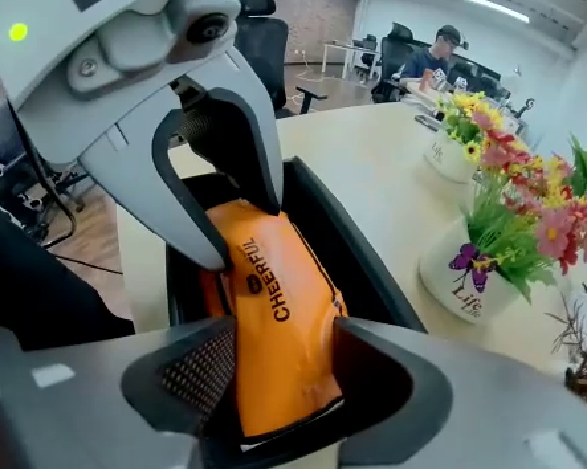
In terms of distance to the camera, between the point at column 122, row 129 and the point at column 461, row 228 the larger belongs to the point at column 461, row 228.
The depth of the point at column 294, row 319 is 92 millimetres.
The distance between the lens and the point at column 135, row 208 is 90 millimetres.
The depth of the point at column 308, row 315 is 94 millimetres.
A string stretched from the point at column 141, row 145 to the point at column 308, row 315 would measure 123 millimetres.
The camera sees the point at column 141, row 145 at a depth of 82 millimetres.
